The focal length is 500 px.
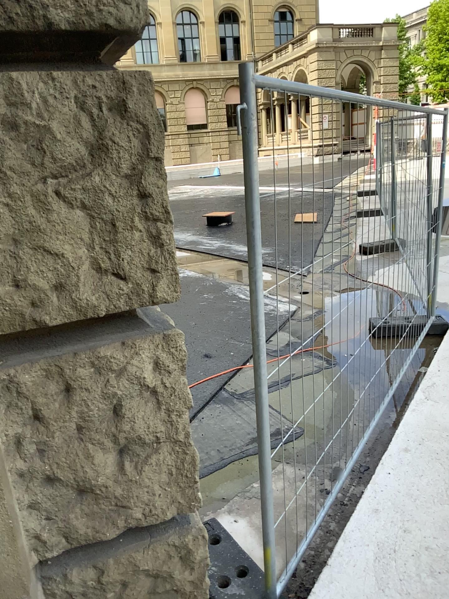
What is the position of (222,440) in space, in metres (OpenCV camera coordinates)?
(-0.02, 0.90, 3.17)

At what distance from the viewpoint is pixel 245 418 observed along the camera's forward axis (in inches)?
134

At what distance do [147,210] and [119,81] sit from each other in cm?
23

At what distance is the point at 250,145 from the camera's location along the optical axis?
1355mm

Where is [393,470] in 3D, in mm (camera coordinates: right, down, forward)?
(815, 840, 2424)

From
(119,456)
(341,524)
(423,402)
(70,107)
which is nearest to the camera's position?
(70,107)

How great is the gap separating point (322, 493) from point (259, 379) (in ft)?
4.55

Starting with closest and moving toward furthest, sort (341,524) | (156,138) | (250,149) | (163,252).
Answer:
(156,138) < (163,252) < (250,149) < (341,524)

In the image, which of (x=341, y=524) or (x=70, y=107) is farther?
(x=341, y=524)

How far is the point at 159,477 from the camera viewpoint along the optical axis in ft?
3.67

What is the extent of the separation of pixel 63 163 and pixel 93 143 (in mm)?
66

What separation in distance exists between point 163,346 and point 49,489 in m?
0.38

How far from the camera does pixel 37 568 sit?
1091mm

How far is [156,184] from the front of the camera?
94cm

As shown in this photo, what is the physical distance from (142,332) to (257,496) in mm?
1865

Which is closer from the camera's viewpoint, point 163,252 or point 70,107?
point 70,107

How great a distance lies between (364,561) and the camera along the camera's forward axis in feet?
6.15

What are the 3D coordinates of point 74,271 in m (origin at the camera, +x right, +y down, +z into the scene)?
(-0.28, -0.05, 0.94)

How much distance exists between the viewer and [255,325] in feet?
4.91

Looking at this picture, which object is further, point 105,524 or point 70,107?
point 105,524

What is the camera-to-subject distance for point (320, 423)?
3219mm

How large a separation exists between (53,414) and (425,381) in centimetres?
308

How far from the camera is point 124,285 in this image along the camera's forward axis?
3.21ft
